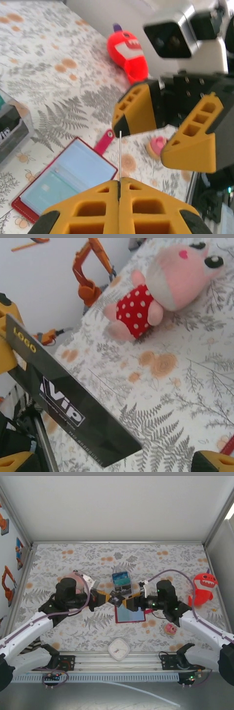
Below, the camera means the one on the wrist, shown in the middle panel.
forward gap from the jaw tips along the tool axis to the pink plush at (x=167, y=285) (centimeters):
30.9
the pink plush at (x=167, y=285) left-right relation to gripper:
right
